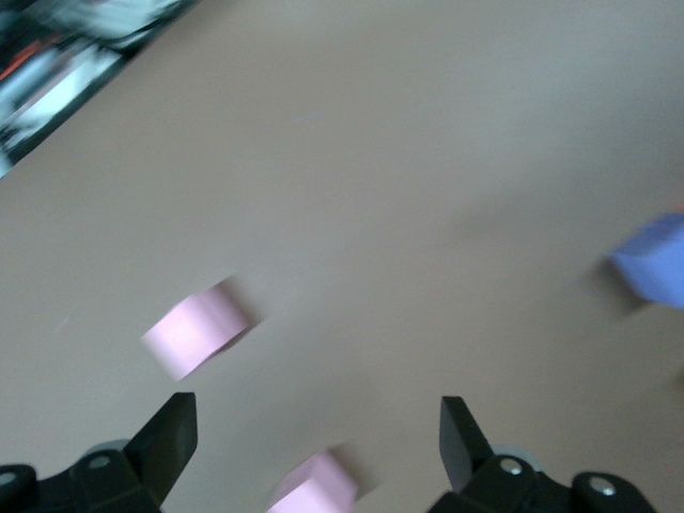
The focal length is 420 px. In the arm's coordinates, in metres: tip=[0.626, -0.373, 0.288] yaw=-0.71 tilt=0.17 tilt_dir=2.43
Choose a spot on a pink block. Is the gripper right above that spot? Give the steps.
Pink block: at (315, 486)
Spot straight below the gripper: (382, 293)
Gap right in the picture ≈ -0.067 m
Gap up in the picture ≈ -0.198 m
Picture right, in the arm's axes = (cos(yaw), sin(yaw)) = (cos(-0.71), sin(-0.71)) = (0.758, -0.652)
Picture up, in the arm's axes = (-sin(yaw), cos(yaw)) = (0.652, 0.758)
Move = gap right × picture right + gap up × picture up = -0.067 × (0.758, -0.652) + (-0.198) × (0.652, 0.758) = (-0.180, -0.106) m
New position = tip + move = (0.626, -0.373) + (-0.180, -0.106) = (0.446, -0.479) m
Length of the move = √((-0.180)² + (-0.106)²) = 0.209 m
Lined up (within 0.02 m)? 0.209 ≥ 0.02, so no
